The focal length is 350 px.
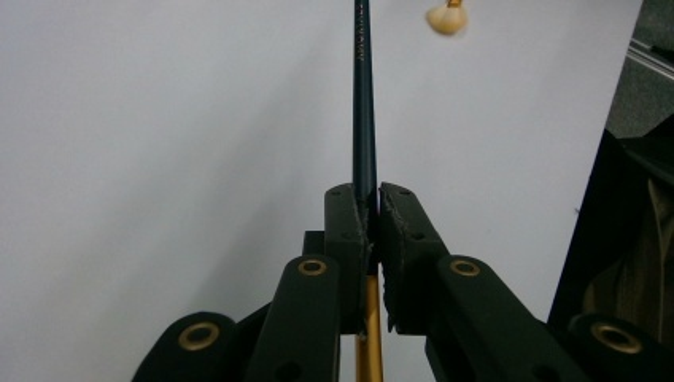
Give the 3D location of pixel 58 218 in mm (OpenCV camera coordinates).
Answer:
(-139, 14, 170)

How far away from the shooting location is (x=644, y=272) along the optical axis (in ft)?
0.886

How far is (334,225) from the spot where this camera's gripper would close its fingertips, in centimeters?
3.6

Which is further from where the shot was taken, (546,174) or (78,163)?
(546,174)

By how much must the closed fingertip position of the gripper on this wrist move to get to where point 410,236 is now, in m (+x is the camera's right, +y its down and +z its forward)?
(0.006, 0.002, -0.038)

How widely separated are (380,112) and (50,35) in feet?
0.656

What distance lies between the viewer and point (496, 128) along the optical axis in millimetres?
215

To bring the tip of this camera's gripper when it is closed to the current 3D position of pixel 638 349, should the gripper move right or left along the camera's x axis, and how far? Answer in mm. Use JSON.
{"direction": "right", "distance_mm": 36}

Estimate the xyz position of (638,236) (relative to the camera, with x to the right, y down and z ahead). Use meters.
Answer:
(0.259, 0.039, 0.295)

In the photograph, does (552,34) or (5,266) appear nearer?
(5,266)

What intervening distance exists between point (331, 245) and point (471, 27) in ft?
0.745

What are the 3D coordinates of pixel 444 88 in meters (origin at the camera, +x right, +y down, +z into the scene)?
(0.068, -0.066, 0.220)

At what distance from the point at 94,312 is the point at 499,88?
0.853ft

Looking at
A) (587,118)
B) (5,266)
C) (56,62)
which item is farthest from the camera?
(587,118)

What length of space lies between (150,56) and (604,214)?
383 millimetres

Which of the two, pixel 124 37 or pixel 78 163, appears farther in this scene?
pixel 124 37

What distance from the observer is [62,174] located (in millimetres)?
177

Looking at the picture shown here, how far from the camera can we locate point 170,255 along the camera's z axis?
170 millimetres

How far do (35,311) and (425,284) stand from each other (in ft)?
0.590

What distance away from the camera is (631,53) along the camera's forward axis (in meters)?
1.094

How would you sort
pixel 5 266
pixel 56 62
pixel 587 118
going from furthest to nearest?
pixel 587 118
pixel 56 62
pixel 5 266

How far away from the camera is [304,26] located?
0.731 ft

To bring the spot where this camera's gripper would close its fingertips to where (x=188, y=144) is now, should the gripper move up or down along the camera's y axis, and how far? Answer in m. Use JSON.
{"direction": "up", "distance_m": 0.033}

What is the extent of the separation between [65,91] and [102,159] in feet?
0.161

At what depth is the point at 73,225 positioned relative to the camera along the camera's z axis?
0.170 m

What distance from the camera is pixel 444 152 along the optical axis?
0.674ft

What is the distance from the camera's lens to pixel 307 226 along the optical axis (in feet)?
0.597
